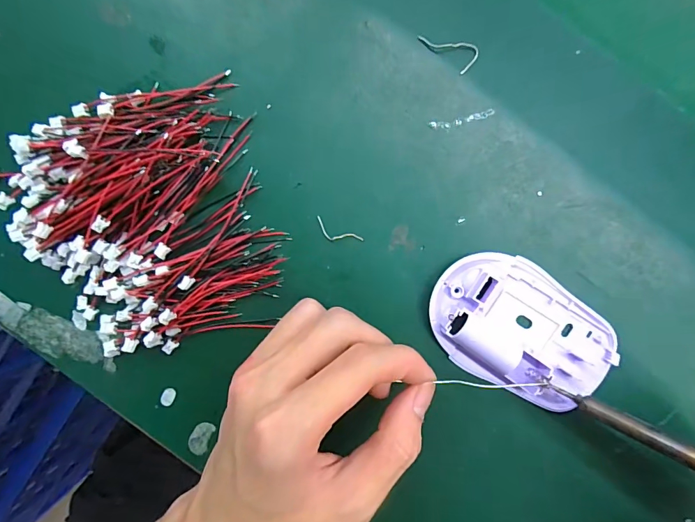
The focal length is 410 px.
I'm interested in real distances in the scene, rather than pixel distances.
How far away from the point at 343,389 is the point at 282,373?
0.03 meters

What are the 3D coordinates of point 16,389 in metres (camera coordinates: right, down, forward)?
(-0.353, 0.137, 0.433)

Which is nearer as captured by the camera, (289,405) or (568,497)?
(289,405)

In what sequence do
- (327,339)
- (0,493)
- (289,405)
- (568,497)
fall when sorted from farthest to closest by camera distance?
1. (0,493)
2. (568,497)
3. (327,339)
4. (289,405)

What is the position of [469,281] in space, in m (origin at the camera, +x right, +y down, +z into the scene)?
(0.062, 0.010, 0.206)

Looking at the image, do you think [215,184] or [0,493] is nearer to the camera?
[215,184]

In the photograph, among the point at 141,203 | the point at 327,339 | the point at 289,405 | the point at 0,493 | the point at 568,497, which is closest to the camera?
the point at 289,405

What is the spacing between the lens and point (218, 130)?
0.21 m

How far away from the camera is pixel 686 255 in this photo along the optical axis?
0.21m

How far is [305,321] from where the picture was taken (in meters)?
0.18

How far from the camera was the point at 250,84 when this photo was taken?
0.683 ft

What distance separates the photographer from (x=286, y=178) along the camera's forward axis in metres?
0.21

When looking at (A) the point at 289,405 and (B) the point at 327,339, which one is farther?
(B) the point at 327,339

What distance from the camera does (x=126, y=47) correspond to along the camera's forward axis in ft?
0.67

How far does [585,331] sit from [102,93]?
0.27 metres

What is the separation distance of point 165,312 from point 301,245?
7.7cm

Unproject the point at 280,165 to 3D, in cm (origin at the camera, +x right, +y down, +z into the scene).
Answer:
(-3.5, -5.0, 21.0)

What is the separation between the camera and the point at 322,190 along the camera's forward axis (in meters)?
0.21

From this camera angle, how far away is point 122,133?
0.20 meters

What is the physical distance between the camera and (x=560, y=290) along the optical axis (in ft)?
0.68

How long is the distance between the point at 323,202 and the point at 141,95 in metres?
0.11

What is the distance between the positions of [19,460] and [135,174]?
56.5 cm

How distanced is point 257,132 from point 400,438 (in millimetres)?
162
